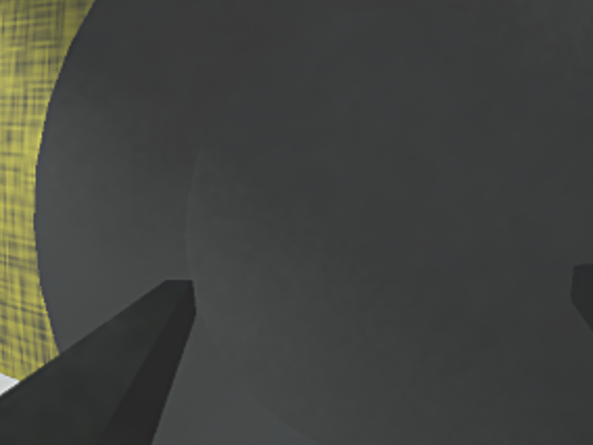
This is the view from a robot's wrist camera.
Depth of the plate at (429, 203) from the viewer in inches? A rough figure will do. Answer in a sentence.
The range from the camera to the plate at (429, 203) is 8 in.
What is the depth value of the spot at (163, 141) in inches? A rough figure will do. Answer in a sentence.
The spot at (163, 141) has a depth from the camera of 9 in.
How far from the spot at (163, 141) is the spot at (558, 199) in inches? A rough figure will do. Answer in a sentence.
Going straight from the spot at (558, 199) to the spot at (163, 141) covers 5 in.
Estimate the camera's range to the spot at (431, 47). Answer in inches. A rough figure will do. Answer in a sentence.
The z-distance from the camera to the spot at (431, 47) is 7 in.
